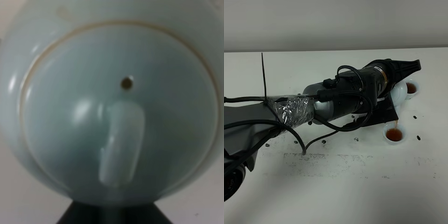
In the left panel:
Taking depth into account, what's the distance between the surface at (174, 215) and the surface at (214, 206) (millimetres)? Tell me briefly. The actual distance between the surface at (174, 215) and the surface at (214, 206) is close to 56mm.
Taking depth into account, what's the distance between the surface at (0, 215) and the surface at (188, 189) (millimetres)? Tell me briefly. The actual distance between the surface at (0, 215) and the surface at (188, 189) is close to 271mm.
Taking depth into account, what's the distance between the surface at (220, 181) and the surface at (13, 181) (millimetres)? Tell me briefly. The actual distance between the surface at (220, 181) and the surface at (13, 181) is close to 296mm.
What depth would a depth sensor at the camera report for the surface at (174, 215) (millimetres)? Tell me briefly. The camera sees the surface at (174, 215) at a depth of 390mm.
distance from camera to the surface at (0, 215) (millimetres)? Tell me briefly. Looking through the camera, the surface at (0, 215) is about 408mm away.
